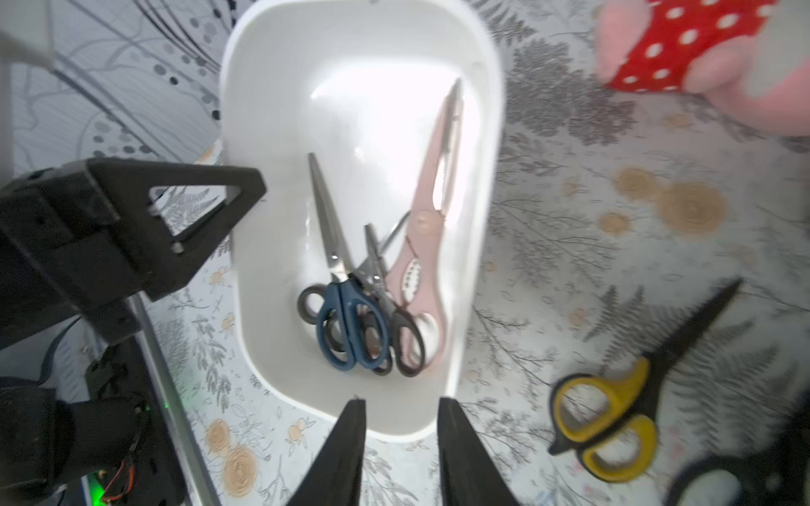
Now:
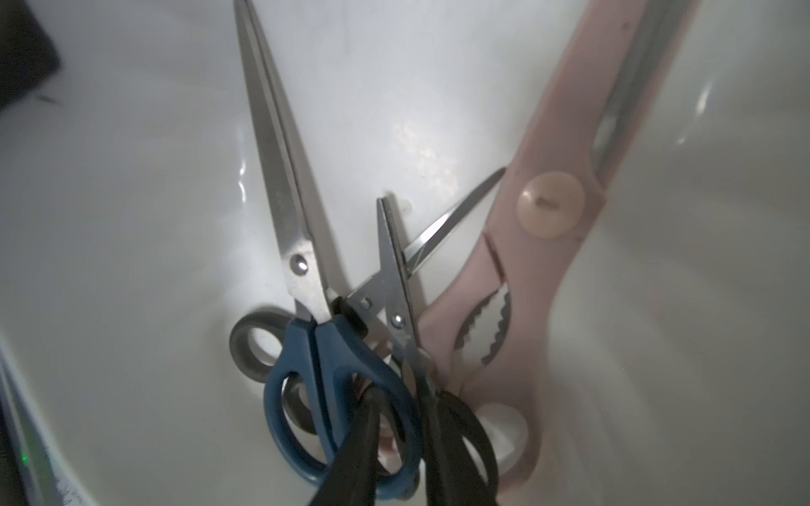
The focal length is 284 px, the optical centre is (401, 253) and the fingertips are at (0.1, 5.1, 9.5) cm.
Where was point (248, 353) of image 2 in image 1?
[305, 309]
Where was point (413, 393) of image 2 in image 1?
[385, 314]
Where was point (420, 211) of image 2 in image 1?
[381, 229]
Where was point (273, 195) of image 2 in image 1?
[323, 227]
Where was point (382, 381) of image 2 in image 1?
[371, 306]
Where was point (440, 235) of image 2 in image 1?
[390, 238]
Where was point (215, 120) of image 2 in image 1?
[298, 199]
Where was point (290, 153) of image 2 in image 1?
[329, 210]
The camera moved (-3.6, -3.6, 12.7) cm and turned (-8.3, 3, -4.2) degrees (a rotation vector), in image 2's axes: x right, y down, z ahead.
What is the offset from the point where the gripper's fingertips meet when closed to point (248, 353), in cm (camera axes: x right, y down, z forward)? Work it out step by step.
Match in image 1: (305, 309)
Lens distortion: small
Without the rotation = (305, 309) rotated by (8.3, -3, 4.2) degrees = (287, 260)
Parallax in y = 260 − 353 = -93 px
Pixels from centre = 260 − 253 = 7 px
Depth = (focal length × move down − pixels from centre × move ahead) ÷ parallax = (284 × (-3.6) − 7 × 12.7) ÷ (-93) = (-1022.4 − 88.9) ÷ (-93) = -1111.3 ÷ (-93) = 11.9 cm
Right of the camera ≈ -6.4 cm
Down from the camera ≈ 3.9 cm
Offset = (right, down, depth) − fingertips = (-6.4, 3.9, 11.9) − (0.1, 5.1, 9.5) = (-6.5, -1.2, 2.4) cm
Between the fingers? no
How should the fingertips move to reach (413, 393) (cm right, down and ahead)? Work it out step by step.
Match in image 1: (385, 314)
Lens distortion: small
Without the rotation = (385, 314) rotated by (8.3, -3, 4.2) degrees = (368, 270)
Parallax in y = 270 − 393 = -123 px
Pixels from centre = 270 − 253 = 17 px
Depth = (focal length × move down − pixels from centre × move ahead) ÷ parallax = (284 × (-3.6) − 17 × 12.7) ÷ (-123) = (-1022.4 − 215.9) ÷ (-123) = -1238.3 ÷ (-123) = 10.1 cm
Right of the camera ≈ 0.4 cm
Down from the camera ≈ 4.7 cm
Offset = (right, down, depth) − fingertips = (0.4, 4.7, 10.1) − (0.1, 5.1, 9.5) = (0.3, -0.4, 0.6) cm
Between the fingers? maybe
